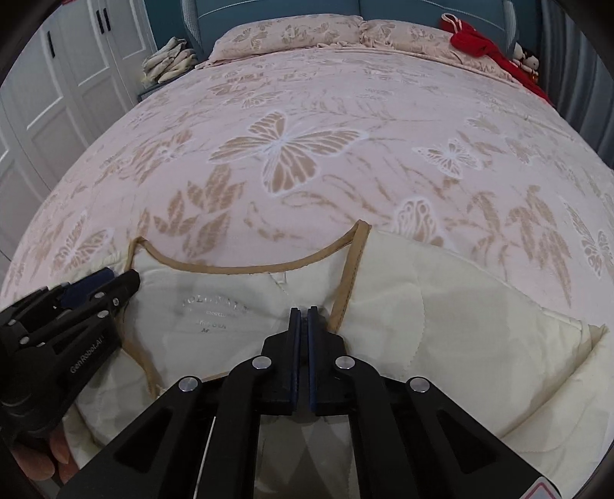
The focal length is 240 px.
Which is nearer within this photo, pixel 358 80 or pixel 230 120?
pixel 230 120

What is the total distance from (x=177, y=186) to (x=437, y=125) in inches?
11.57

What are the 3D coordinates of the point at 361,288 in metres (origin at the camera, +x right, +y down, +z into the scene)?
(0.026, 0.015, 0.116)

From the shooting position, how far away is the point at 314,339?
0.092m

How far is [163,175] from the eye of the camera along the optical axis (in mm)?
213

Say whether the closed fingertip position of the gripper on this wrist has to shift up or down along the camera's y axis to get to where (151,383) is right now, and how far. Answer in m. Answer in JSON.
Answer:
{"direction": "down", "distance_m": 0.034}

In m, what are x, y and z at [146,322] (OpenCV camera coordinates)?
(-0.102, 0.041, 0.122)

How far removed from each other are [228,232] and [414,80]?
470mm

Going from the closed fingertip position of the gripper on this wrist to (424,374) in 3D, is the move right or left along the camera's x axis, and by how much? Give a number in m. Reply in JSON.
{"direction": "right", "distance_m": 0.053}

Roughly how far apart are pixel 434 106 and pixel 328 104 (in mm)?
159

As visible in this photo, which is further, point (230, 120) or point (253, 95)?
point (253, 95)

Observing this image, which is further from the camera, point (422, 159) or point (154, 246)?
point (422, 159)

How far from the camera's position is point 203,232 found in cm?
15.8

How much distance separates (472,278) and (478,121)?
0.955ft

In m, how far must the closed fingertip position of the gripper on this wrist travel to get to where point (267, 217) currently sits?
0.076

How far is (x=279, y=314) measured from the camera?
0.120m

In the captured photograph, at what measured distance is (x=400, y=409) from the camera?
6.2 centimetres

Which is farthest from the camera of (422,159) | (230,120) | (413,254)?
(230,120)

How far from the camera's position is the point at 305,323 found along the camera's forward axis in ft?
0.369

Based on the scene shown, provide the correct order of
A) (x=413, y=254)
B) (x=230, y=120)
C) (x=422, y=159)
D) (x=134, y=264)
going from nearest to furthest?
(x=413, y=254), (x=134, y=264), (x=422, y=159), (x=230, y=120)

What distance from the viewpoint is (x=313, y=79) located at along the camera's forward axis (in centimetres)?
35.0

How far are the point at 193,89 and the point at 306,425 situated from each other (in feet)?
2.343

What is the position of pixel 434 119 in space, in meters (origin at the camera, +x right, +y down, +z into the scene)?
(0.158, -0.175, 0.232)

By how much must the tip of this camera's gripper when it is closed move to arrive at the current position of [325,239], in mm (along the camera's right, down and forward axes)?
(9, -48, 14)

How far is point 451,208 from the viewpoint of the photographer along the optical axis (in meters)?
0.148

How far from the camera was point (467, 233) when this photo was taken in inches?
5.31

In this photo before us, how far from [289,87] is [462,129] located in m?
0.282
